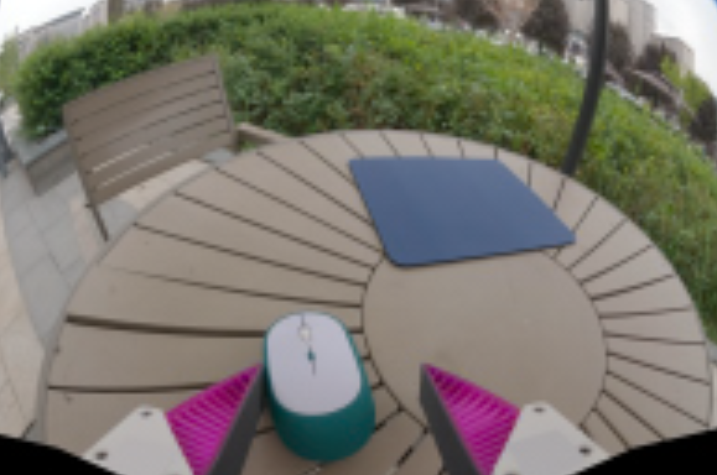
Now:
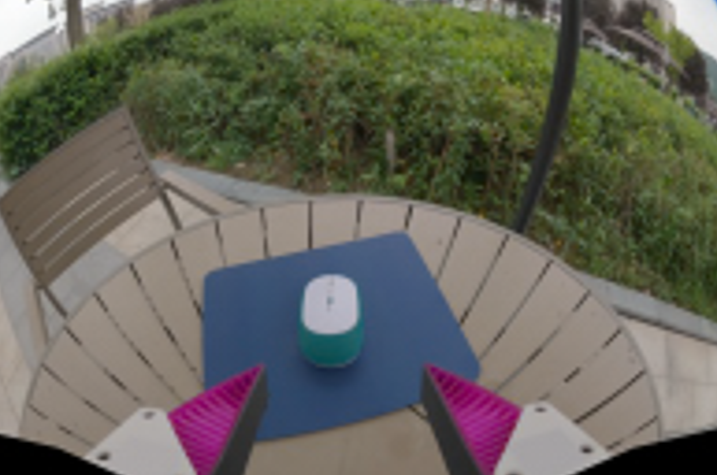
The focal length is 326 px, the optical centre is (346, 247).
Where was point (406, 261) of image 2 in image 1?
[506, 175]
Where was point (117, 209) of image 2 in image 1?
[189, 146]
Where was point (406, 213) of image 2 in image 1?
[494, 153]
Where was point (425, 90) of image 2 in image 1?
[463, 102]
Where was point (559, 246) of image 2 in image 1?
hidden
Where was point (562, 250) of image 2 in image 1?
hidden
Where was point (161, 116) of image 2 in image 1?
hidden
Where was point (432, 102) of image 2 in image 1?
[470, 112]
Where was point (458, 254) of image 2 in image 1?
[537, 180]
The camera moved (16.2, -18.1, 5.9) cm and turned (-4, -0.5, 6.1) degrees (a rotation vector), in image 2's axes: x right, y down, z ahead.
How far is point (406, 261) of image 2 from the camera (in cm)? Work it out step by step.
Match in image 1: (506, 175)
Lens distortion: too large to triangulate
Depth by eye ≈ 36.9 cm
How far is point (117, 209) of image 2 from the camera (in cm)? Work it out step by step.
Match in image 1: (189, 146)
Lens distortion: too large to triangulate
Depth by eye ≈ 69.4 cm
